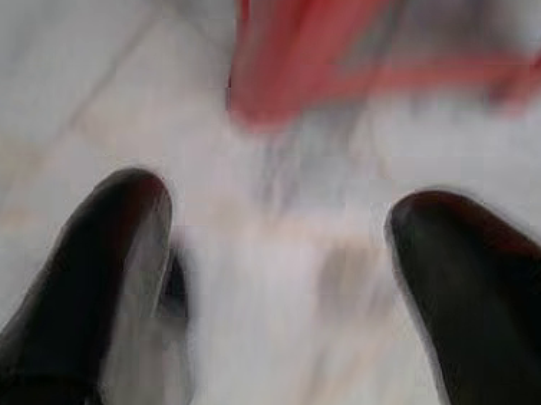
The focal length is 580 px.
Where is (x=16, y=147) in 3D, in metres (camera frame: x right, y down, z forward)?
(-0.283, -0.062, 0.619)

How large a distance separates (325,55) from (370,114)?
245mm

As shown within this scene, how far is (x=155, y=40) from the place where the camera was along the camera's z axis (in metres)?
0.64

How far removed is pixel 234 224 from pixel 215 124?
4.46 inches

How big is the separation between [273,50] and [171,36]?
23.3cm

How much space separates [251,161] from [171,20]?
18.0cm

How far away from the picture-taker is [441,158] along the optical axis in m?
0.67

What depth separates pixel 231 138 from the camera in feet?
2.12

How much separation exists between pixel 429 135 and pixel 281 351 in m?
0.29

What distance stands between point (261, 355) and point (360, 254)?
15.6 centimetres

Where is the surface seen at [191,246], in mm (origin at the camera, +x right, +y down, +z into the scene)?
(-88, 48, 637)

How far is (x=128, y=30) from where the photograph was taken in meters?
0.64

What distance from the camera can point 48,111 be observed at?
2.048 ft

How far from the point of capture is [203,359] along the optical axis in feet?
2.07

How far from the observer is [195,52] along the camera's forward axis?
642mm

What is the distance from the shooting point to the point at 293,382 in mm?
641

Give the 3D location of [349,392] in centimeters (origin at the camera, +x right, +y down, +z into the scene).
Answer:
(8.6, 21.0, 64.7)

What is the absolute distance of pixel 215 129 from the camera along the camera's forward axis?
64.3cm
